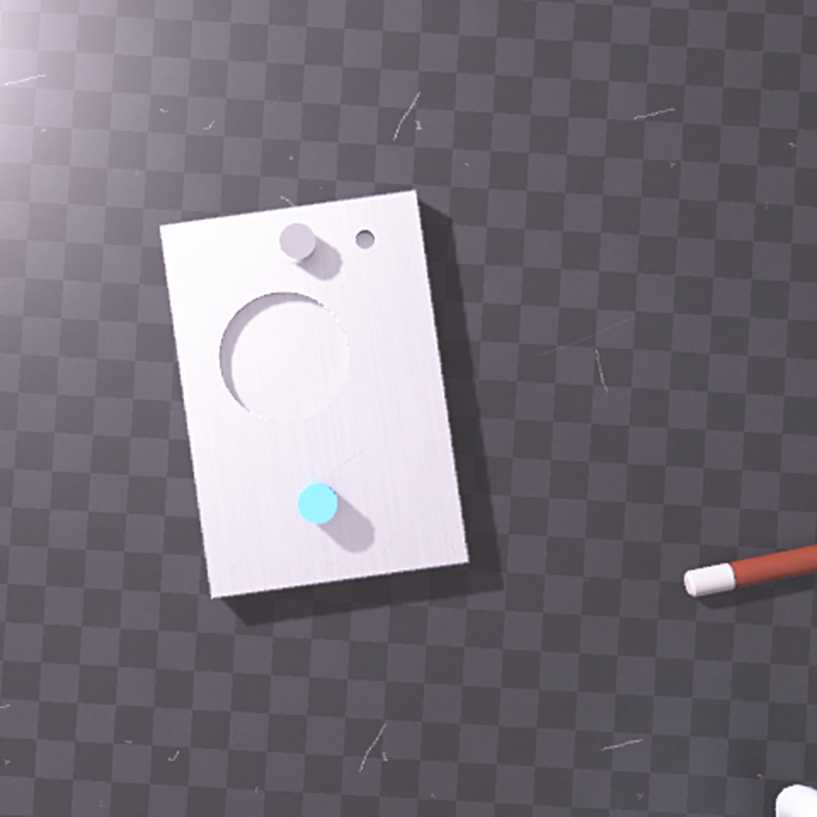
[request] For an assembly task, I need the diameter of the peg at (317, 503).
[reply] 1 cm
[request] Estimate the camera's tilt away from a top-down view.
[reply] 3°
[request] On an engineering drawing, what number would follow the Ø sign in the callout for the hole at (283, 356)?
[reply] 4 cm
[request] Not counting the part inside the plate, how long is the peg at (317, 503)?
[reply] 1 cm
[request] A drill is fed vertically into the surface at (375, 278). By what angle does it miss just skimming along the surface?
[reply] 90°
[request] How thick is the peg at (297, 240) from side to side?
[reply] 1 cm
